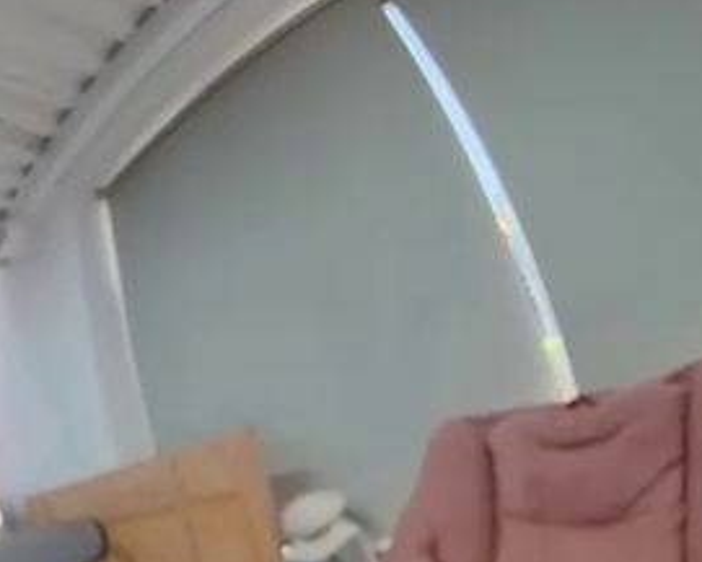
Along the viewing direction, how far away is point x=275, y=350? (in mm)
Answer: 1386mm.
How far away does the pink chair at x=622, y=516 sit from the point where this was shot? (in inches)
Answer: 19.7in.
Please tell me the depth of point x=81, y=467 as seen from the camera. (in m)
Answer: 1.533m.
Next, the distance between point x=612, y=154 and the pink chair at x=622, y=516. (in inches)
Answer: 37.8in.
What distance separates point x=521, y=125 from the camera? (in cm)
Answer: 118.1cm.
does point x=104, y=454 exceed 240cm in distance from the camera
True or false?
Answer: False.
